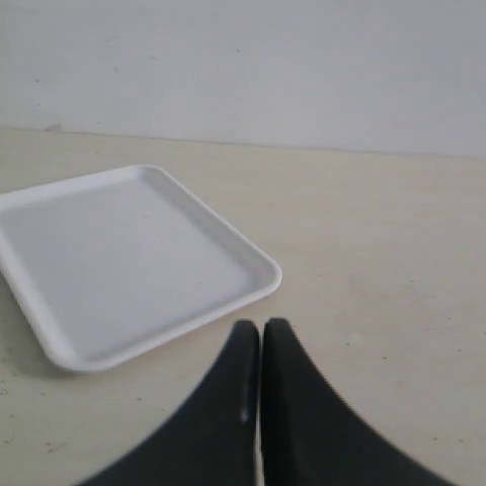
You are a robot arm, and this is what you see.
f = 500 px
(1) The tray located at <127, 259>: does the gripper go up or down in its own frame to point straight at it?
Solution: down
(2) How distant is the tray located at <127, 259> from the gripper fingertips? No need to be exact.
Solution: 35 cm
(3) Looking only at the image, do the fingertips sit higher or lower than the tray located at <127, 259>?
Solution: lower
